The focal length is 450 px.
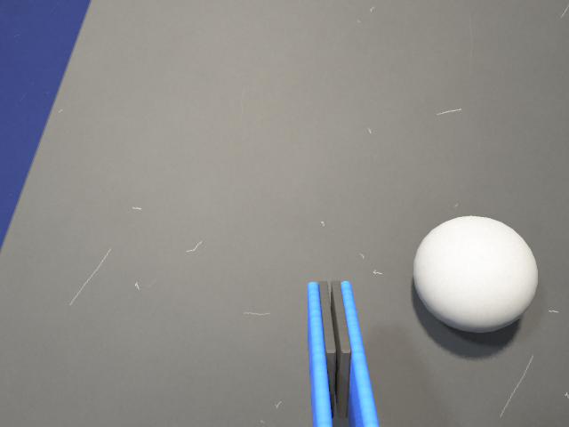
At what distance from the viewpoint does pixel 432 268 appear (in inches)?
5.81

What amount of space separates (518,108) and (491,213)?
0.05 m

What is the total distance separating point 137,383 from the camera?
0.17 metres

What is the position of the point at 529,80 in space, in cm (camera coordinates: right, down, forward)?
(10.4, -5.6, 19.2)

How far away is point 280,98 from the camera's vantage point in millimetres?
191

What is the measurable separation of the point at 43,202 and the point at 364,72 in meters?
0.14

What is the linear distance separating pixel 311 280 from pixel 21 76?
92.5cm

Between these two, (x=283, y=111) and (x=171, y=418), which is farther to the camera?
(x=283, y=111)

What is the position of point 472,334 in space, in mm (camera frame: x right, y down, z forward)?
(72, 46, 173)

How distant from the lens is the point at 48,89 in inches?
34.54

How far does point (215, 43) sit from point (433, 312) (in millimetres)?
140

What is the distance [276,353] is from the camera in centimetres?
17.2

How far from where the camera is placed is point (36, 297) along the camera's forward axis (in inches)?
6.93

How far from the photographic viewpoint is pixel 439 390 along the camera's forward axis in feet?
0.56

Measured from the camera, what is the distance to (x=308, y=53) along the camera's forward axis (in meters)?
0.19
